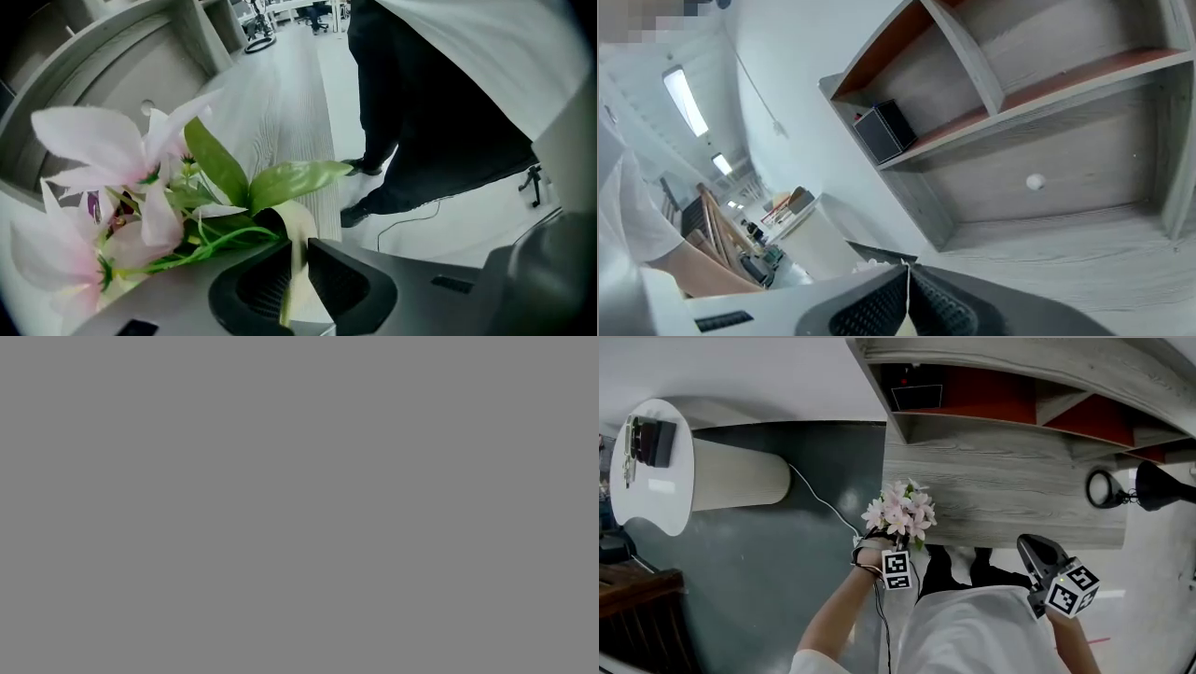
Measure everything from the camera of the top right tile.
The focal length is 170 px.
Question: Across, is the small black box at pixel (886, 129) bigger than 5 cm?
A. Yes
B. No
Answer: A.

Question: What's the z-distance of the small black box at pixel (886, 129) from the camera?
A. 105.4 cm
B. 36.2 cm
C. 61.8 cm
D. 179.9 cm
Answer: B.

